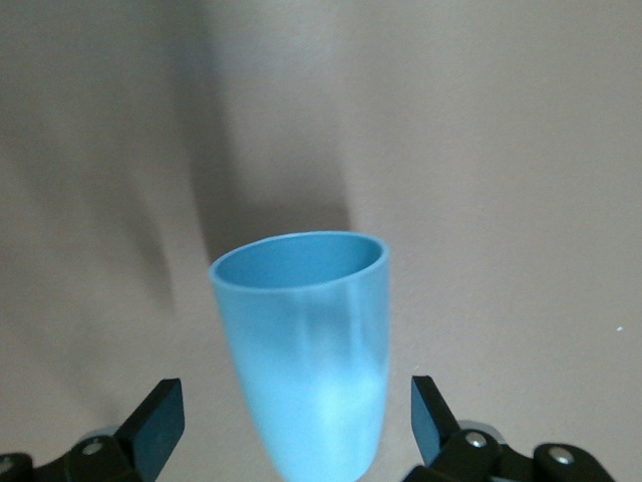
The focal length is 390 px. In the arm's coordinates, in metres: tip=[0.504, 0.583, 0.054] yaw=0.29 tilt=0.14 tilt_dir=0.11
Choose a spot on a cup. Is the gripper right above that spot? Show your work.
Cup: pixel (307, 341)
Where the gripper would land: (297, 384)
Error right in the picture ≈ 0.002 m
Error up in the picture ≈ 0.027 m
Picture right, in the arm's axes = (cos(yaw), sin(yaw)) = (cos(0.29), sin(0.29)) = (0.958, 0.286)
Picture up, in the arm's axes = (-sin(yaw), cos(yaw)) = (-0.286, 0.958)
Move = error right × picture right + error up × picture up = 0.002 × (0.958, 0.286) + 0.027 × (-0.286, 0.958) = (-0.006, 0.026) m
Goal = tip + move = (0.504, 0.583) + (-0.006, 0.026) = (0.498, 0.609) m
Length of the move = √((-0.006)² + 0.026²) = 0.027 m
Lined up (within 0.02 m)? 0.027 ≥ 0.02, so no
